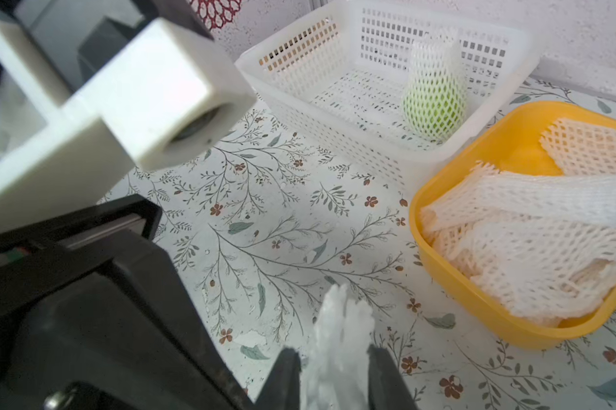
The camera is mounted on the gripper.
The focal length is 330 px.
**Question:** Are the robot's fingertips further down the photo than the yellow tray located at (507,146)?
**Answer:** Yes.

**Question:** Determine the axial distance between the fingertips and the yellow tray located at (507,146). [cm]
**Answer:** 31 cm ahead.

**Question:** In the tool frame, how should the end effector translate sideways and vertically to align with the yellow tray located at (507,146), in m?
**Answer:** Aligning the claw with the yellow tray located at (507,146) in the gripper frame takes 0.20 m right and 0.05 m down.

